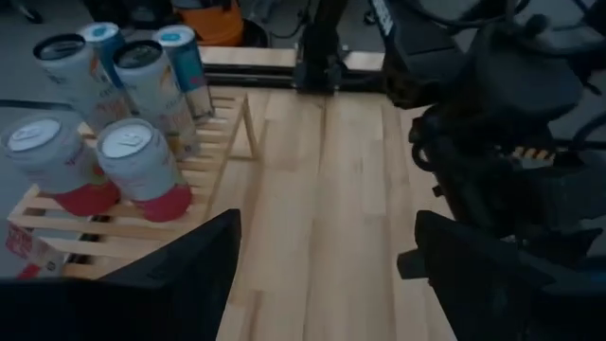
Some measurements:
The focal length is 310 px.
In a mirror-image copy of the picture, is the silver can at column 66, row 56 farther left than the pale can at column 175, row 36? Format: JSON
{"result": "no"}

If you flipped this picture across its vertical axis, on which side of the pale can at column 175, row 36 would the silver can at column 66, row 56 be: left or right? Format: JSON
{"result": "right"}

